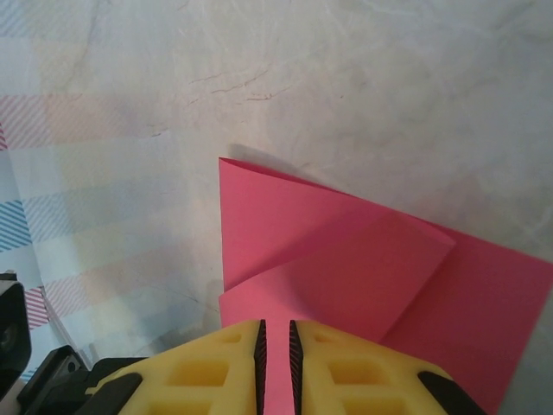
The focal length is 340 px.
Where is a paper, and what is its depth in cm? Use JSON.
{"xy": [469, 322], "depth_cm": 7.2}
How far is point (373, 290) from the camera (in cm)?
8.5
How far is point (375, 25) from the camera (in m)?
0.071
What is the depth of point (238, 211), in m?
0.120
